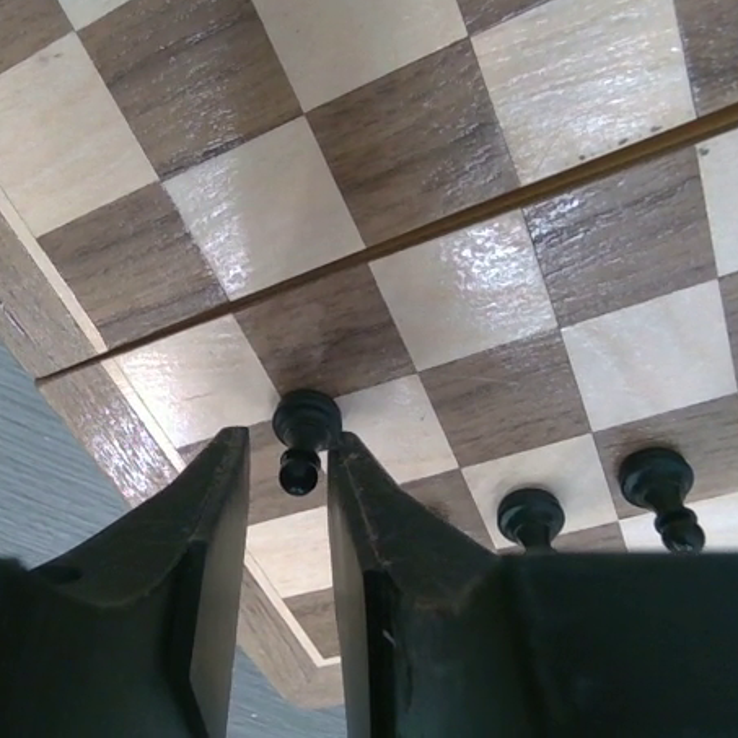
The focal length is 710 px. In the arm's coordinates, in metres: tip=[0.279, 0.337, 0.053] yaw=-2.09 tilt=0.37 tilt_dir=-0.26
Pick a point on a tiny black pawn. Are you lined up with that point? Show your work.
Tiny black pawn: at (308, 427)
Going straight down, the gripper lands at: (286, 426)
Gap right in the image ≈ 0.006 m
Gap up in the image ≈ 0.000 m
Image right, in the arm's axes = (cos(yaw), sin(yaw)) = (cos(-2.09), sin(-2.09)) = (-0.496, -0.868)
Image up, in the arm's axes = (-sin(yaw), cos(yaw)) = (0.868, -0.496)
Move = gap right · image right + gap up · image up = 0.006 · (-0.496, -0.868) + 0.000 · (0.868, -0.496) = (-0.003, -0.005) m
New position = tip + move = (0.279, 0.337) + (-0.003, -0.005) = (0.276, 0.332) m
Distance to move = √((-0.003)² + (-0.005)²) = 0.006 m
Lined up (within 0.02 m)? 0.006 < 0.02, so yes
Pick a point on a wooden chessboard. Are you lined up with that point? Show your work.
Wooden chessboard: at (207, 158)
Going straight down, the gripper lands at: (286, 426)
Gap right in the image ≈ -0.015 m
Gap up in the image ≈ 0.056 m
Image right, in the arm's axes = (cos(yaw), sin(yaw)) = (cos(-2.09), sin(-2.09)) = (-0.496, -0.868)
Image up, in the arm's axes = (-sin(yaw), cos(yaw)) = (0.868, -0.496)
Move = gap right · image right + gap up · image up = -0.015 · (-0.496, -0.868) + 0.056 · (0.868, -0.496) = (0.056, -0.015) m
New position = tip + move = (0.279, 0.337) + (0.056, -0.015) = (0.335, 0.322) m
Distance to move = √(0.056² + (-0.015)²) = 0.058 m
Lined up (within 0.02 m)? 0.058 ≥ 0.02, so no
